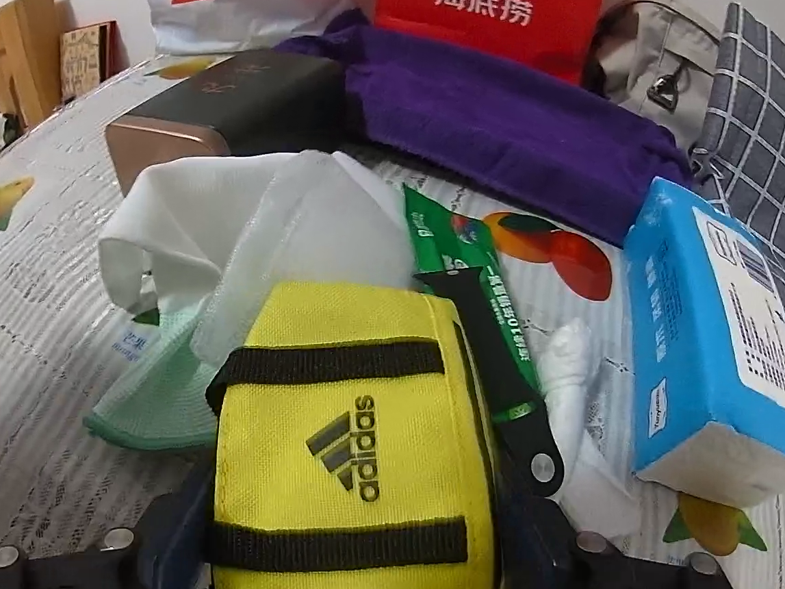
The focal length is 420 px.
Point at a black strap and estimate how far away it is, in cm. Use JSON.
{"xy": [406, 357], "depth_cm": 10.9}
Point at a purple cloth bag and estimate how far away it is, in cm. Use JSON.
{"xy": [543, 138], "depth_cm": 29.2}
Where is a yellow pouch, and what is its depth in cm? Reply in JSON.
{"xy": [352, 546], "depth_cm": 8.5}
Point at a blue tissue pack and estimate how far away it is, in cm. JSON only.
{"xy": [706, 425], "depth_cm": 10.2}
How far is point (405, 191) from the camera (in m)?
0.18
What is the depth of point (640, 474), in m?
0.14
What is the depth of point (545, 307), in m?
0.19
